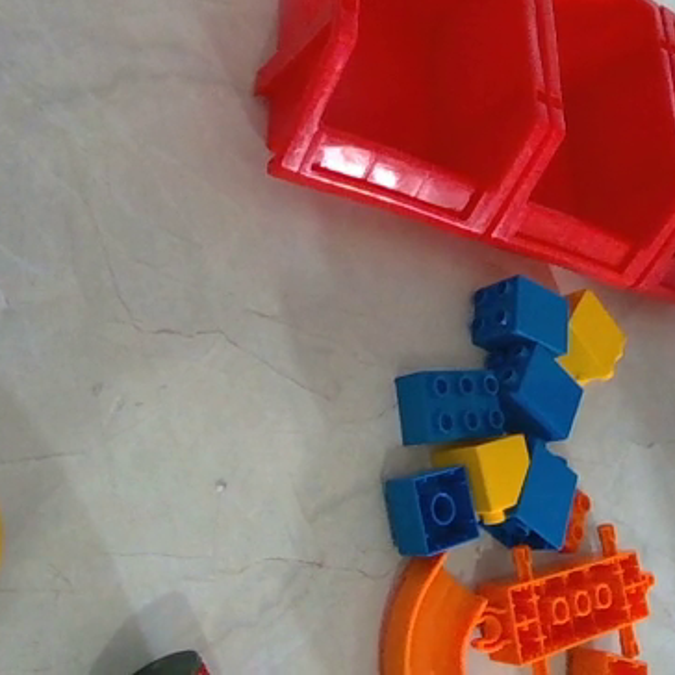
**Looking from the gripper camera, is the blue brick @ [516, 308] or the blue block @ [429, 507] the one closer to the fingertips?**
the blue block

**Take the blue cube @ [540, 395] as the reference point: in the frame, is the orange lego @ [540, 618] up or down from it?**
down

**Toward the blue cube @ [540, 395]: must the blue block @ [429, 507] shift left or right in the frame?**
right

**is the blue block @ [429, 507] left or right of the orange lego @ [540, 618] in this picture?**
left

